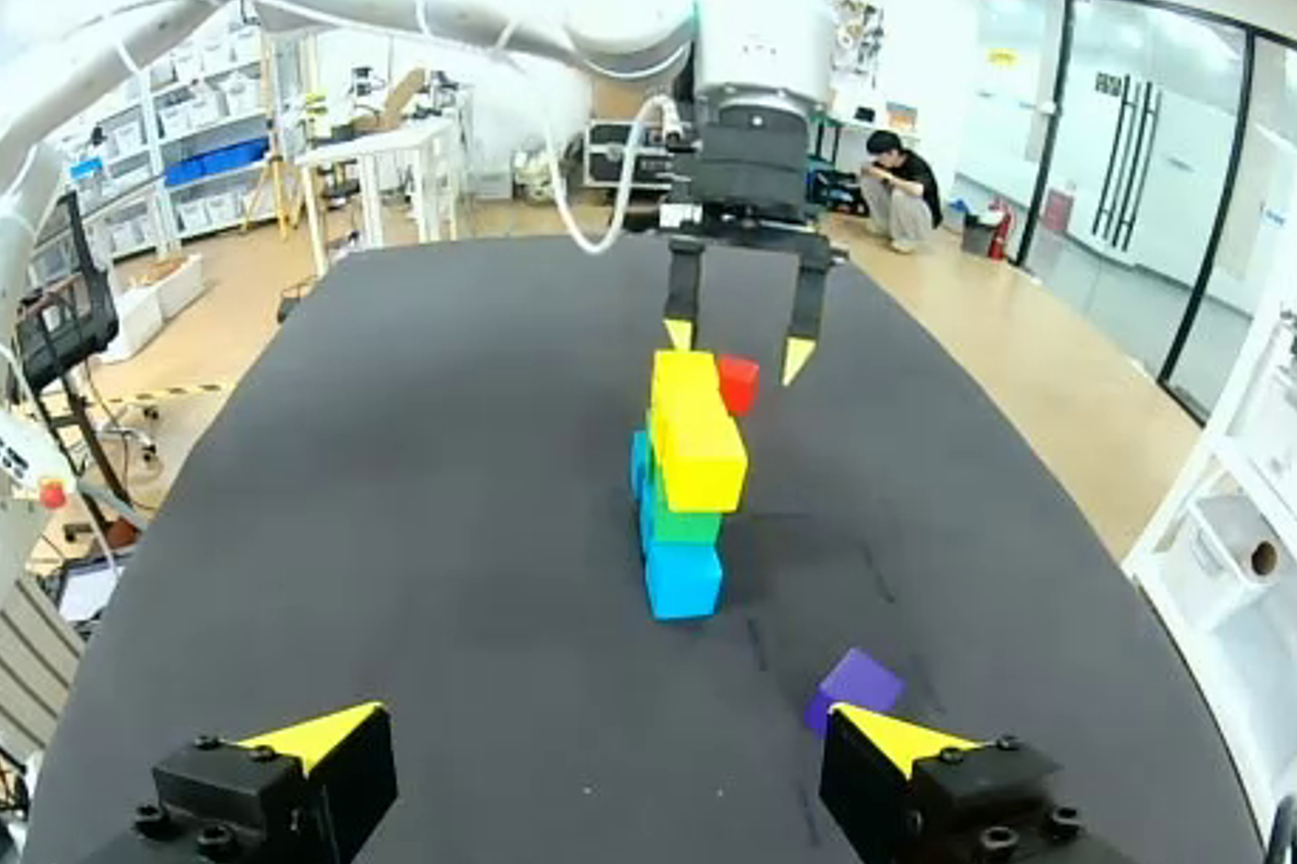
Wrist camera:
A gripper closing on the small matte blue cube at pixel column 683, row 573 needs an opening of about 3.5 cm.
